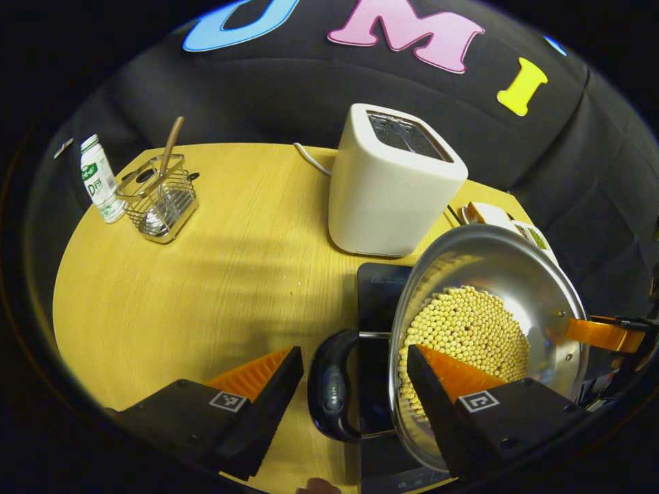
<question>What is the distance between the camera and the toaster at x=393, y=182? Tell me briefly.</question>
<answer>Looks like 177 millimeters.</answer>
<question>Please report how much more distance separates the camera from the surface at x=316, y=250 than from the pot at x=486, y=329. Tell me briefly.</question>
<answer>120 millimeters farther.</answer>
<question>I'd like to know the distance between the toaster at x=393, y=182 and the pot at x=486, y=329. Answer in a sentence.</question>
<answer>My estimate is 200 millimeters.</answer>
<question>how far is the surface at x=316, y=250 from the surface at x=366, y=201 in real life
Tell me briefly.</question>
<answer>Looks like 119 millimeters.</answer>
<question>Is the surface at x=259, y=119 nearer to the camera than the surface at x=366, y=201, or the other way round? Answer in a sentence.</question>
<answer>The surface at x=366, y=201 is the nearer one.</answer>
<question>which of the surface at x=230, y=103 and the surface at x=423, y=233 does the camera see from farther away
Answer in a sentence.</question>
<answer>The surface at x=230, y=103 is the farther one.</answer>
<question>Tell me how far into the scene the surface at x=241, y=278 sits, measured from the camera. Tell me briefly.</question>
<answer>254 millimeters from the camera.</answer>
